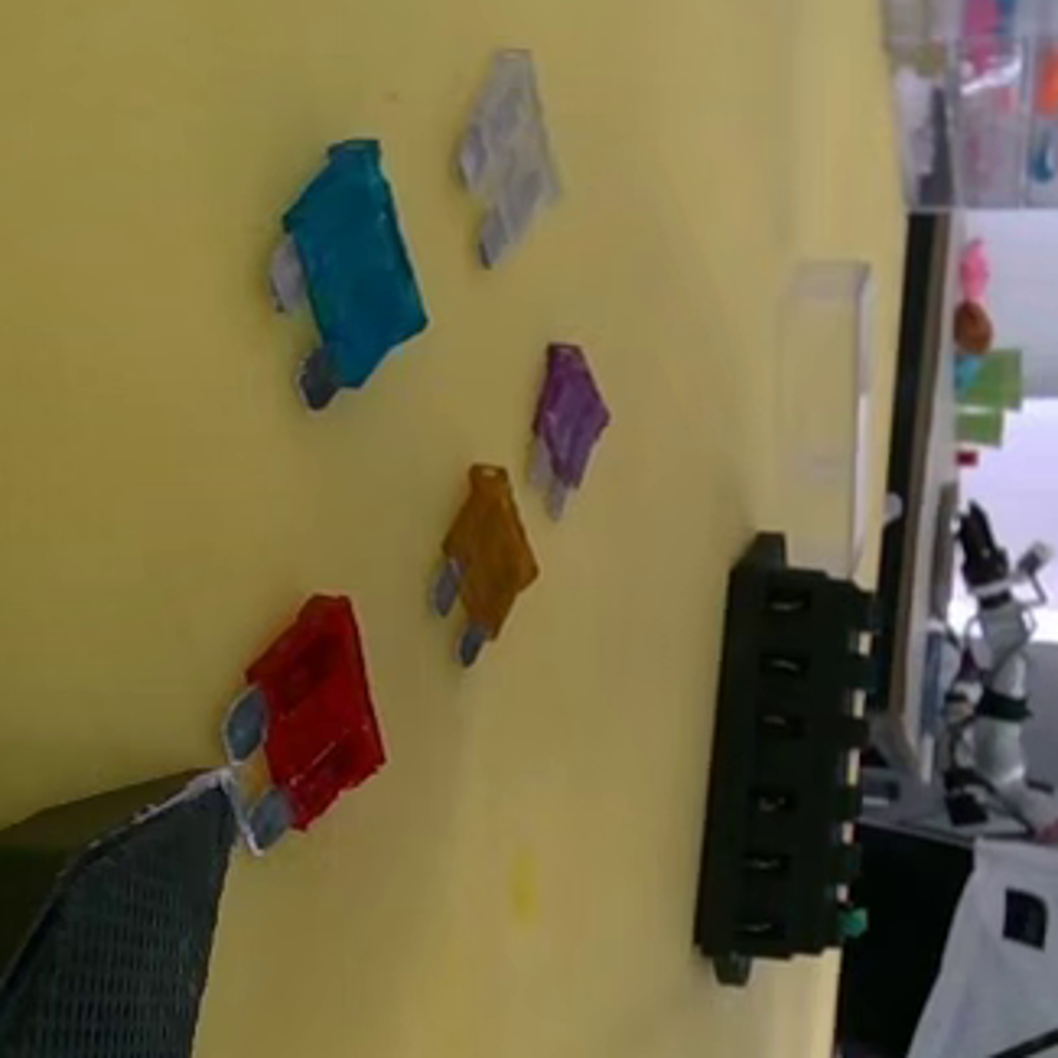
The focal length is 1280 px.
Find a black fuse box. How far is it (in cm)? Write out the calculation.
Position in the image: (792, 766)
Edge pixels: (772, 959), (811, 567)
Span in the image = sqrt((811 - 772)^2 + (959 - 567)^2) = 394 px
True span: about 9.4 cm
Distance from the camera = focal length * true span / span in the image = 1280 * 9.4 / 394 = 30.5 cm
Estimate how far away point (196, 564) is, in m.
0.10
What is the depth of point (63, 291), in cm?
8.7
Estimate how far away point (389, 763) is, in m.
0.14
